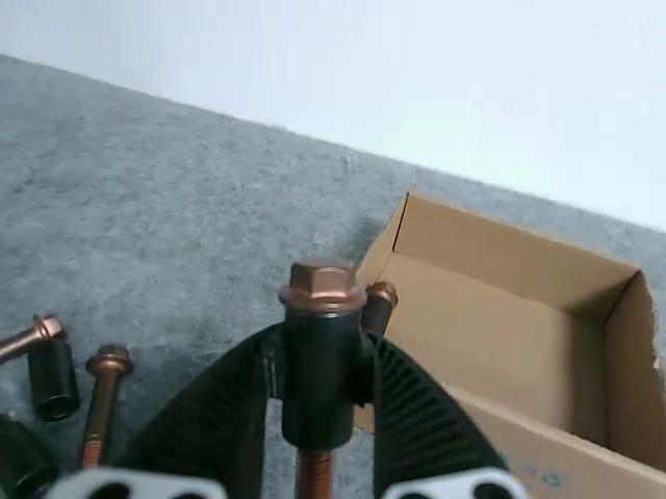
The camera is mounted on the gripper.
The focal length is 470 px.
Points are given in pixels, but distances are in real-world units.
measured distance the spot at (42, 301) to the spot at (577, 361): 12.0 inches
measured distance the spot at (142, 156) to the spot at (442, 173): 10.7 inches
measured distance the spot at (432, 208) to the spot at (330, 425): 8.6 inches
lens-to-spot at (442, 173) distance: 17.9 inches
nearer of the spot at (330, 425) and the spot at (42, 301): The spot at (330, 425)
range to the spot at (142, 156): 15.6 inches
